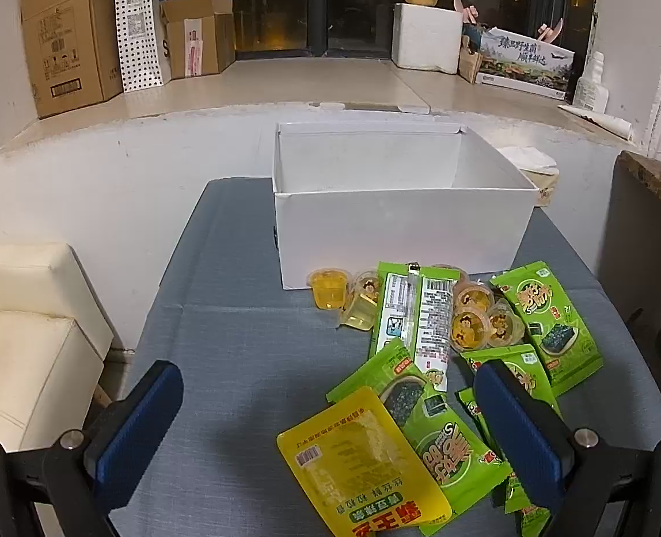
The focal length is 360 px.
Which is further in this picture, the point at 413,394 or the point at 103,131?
the point at 103,131

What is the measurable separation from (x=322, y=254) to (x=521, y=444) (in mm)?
296

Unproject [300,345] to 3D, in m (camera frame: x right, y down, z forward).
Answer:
(-0.029, 0.073, 0.330)

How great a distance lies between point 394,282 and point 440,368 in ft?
0.294

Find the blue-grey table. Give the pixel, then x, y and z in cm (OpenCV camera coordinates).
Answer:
[235, 380], at (-8.5, 10.0, 29.9)

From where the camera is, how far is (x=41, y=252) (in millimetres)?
608

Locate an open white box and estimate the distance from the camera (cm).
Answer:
[396, 230], 34.8 cm

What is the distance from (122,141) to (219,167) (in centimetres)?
19.0

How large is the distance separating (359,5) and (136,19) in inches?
24.64

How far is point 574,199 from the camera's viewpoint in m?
0.628

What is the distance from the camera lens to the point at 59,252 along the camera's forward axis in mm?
618

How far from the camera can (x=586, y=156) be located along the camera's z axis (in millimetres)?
560

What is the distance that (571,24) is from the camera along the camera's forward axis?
2.276ft

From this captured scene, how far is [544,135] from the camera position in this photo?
537 mm

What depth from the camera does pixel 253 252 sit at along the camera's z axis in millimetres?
431

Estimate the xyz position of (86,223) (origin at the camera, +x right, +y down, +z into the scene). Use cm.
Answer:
(-52.0, -9.3, 61.8)

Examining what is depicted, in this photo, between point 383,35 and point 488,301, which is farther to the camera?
point 383,35

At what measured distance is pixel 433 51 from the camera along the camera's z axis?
753 mm

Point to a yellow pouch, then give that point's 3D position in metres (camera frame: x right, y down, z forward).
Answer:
[367,466], at (0.026, 0.139, 0.220)

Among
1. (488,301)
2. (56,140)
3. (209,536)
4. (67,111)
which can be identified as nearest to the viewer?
(209,536)
